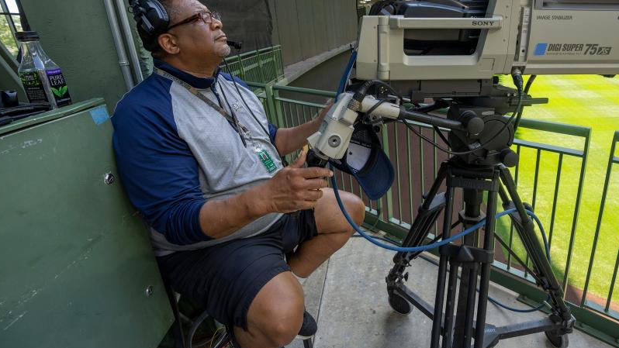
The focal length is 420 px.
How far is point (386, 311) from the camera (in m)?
1.66
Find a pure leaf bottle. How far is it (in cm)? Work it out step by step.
Pixel: (41, 74)
Endpoints: (20, 32), (57, 107)
Apparent size = sqrt((57 - 20)^2 + (107 - 32)^2) = 84 px
True size: about 21.0 cm
Distance = focal length * true size / apparent size = 420 * 21.0 / 84 = 105.0 cm
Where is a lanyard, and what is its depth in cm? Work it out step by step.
Pixel: (207, 101)
Endpoints: (154, 67), (246, 140)
Apparent size = sqrt((246 - 154)^2 + (140 - 67)^2) = 117 px
True size: about 35.5 cm
Distance = focal length * true size / apparent size = 420 * 35.5 / 117 = 127.4 cm
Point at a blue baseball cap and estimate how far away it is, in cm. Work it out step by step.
Pixel: (367, 162)
Endpoints: (354, 126), (380, 197)
Apparent size = sqrt((380 - 354)^2 + (197 - 126)^2) = 76 px
True size: about 19.9 cm
Distance = focal length * true size / apparent size = 420 * 19.9 / 76 = 110.0 cm
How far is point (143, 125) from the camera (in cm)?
105.6
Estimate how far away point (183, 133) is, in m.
1.11
